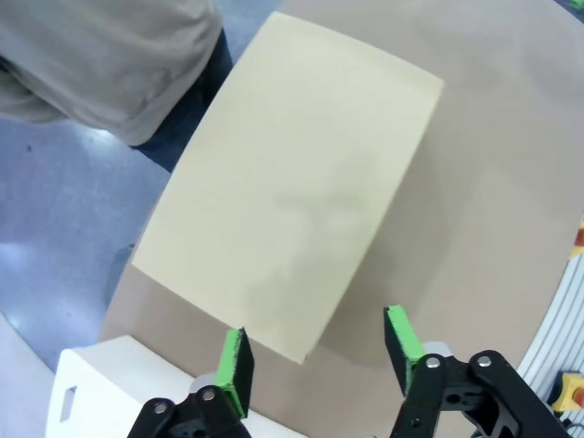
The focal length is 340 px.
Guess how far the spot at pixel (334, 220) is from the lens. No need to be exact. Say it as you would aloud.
thirty-three centimetres
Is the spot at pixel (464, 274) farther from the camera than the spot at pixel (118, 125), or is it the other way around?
the spot at pixel (118, 125)
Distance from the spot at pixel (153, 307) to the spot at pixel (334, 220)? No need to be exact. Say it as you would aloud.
thirty-one centimetres
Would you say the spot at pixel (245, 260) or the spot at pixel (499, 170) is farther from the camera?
the spot at pixel (499, 170)
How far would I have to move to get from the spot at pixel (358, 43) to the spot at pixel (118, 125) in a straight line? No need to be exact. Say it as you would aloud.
forty-four centimetres
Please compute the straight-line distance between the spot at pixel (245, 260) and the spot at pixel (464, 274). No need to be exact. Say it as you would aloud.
thirty centimetres
